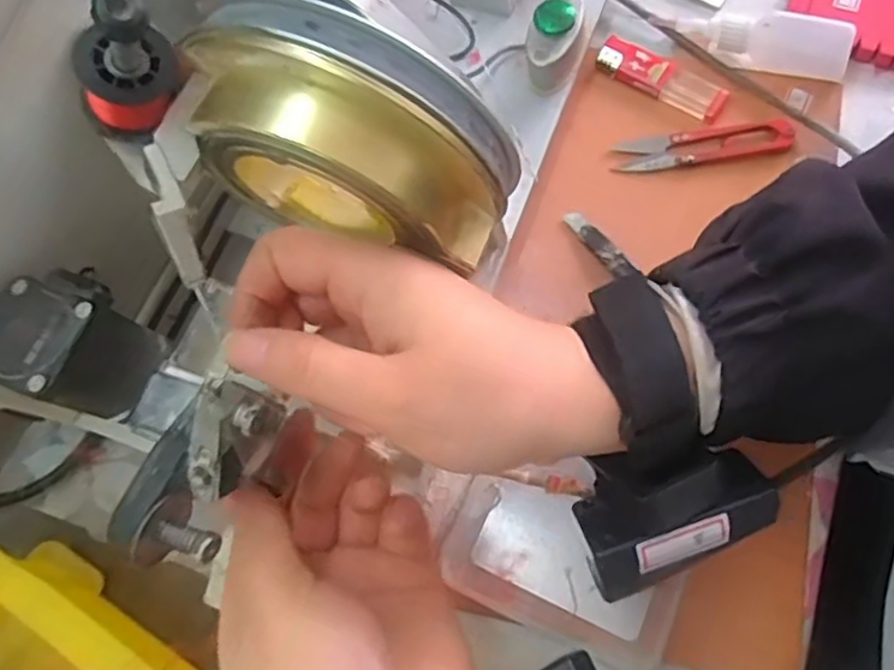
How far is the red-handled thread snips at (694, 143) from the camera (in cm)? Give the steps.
Edges: (618, 163), (796, 135)
Real span: about 10.4 cm
Apparent span = sqrt((796 - 618)^2 + (163 - 135)^2) = 180 px
Focal length: about 720 px
Depth = focal length * real span / apparent span = 720 * 10.4 / 180 = 41.6 cm
